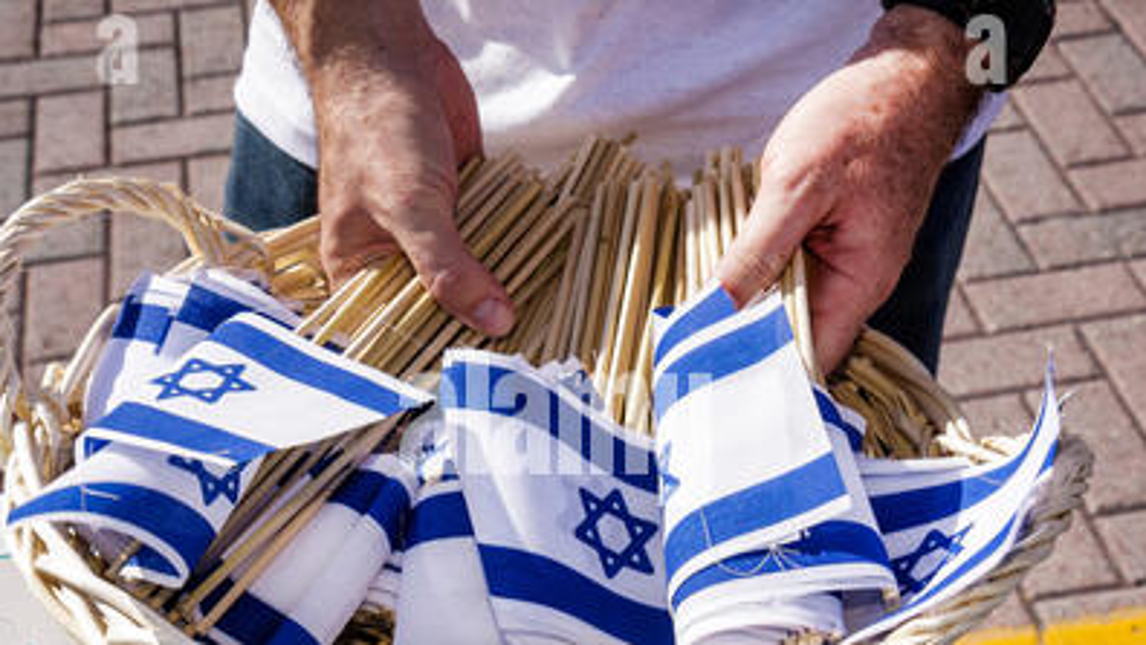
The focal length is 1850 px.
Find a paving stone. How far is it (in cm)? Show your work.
Location: (1054, 296)
Endpoints: (973, 305), (1138, 287)
Apparent size = √((1138 − 973)² + (305 − 287)²) = 166 px
Physical size ≈ 15.1 cm
Depth = focal length × physical size / apparent size = 1850 × 15.1 / 166 = 168.3 cm
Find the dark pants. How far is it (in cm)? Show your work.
Location: (904, 313)
Endpoints: (227, 180), (956, 267)
Apparent size = √((956 − 227)² + (267 − 180)²) = 734 px
Physical size ≈ 43.3 cm
Depth = focal length × physical size / apparent size = 1850 × 43.3 / 734 = 109.1 cm
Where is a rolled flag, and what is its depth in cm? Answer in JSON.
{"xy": [756, 490], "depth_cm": 78.5}
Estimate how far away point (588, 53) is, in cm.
103.0
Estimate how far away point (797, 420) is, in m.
0.81
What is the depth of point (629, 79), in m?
1.03
